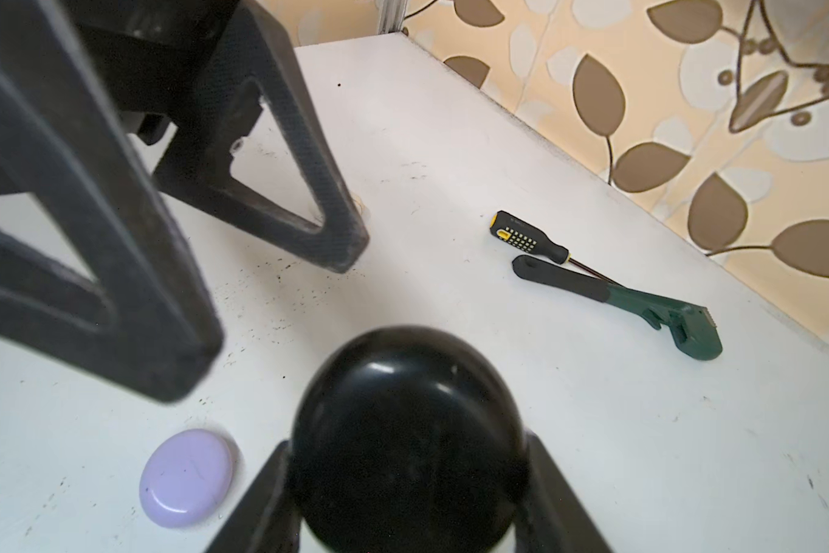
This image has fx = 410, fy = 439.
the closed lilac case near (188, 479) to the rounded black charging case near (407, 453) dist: 23 centimeters
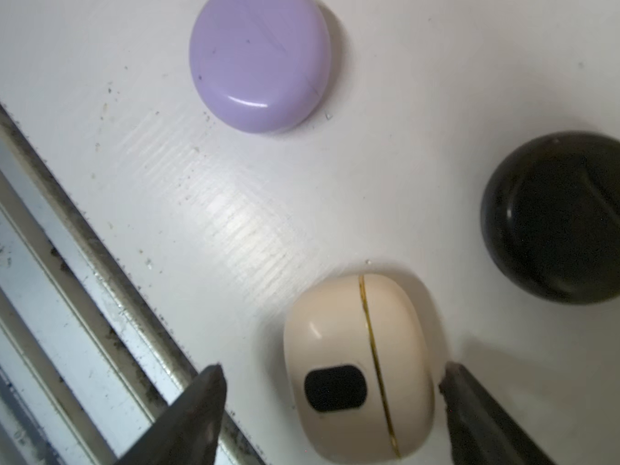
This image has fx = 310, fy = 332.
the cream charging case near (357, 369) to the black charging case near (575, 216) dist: 8 centimeters
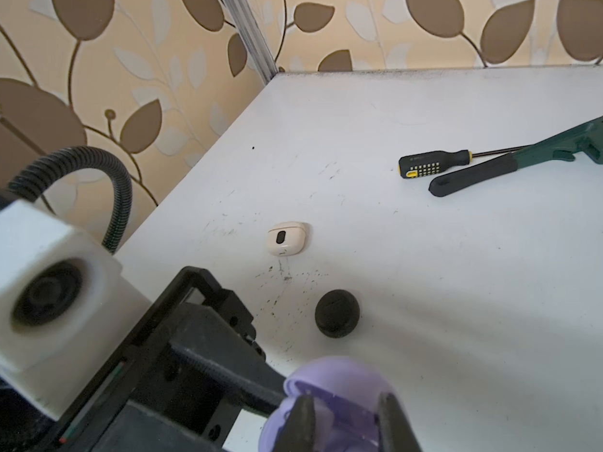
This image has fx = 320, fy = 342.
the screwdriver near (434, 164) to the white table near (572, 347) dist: 24 centimeters
